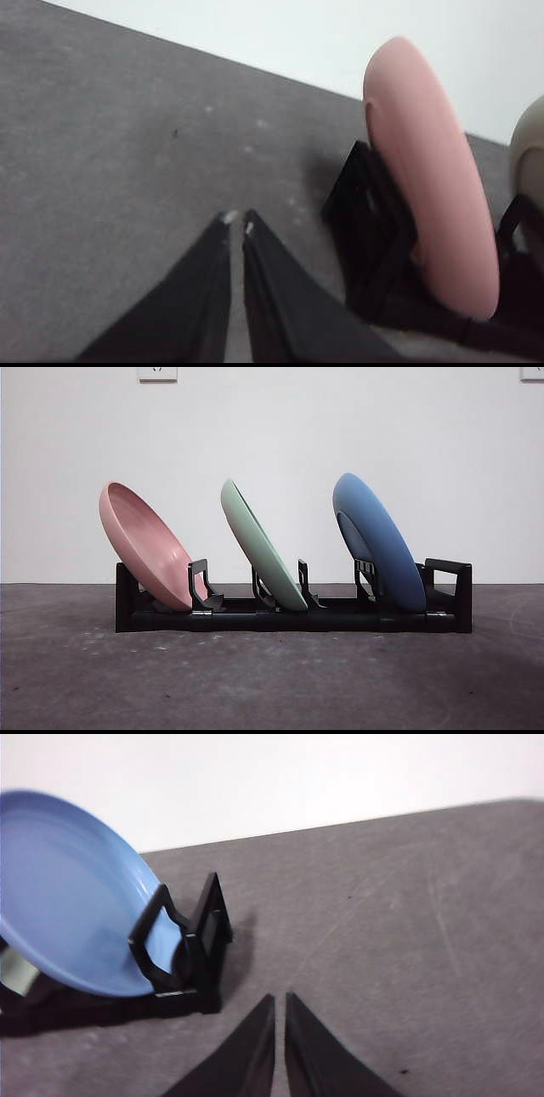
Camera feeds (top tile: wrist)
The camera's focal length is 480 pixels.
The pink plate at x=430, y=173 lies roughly 18.0 centimeters from the fingertips.
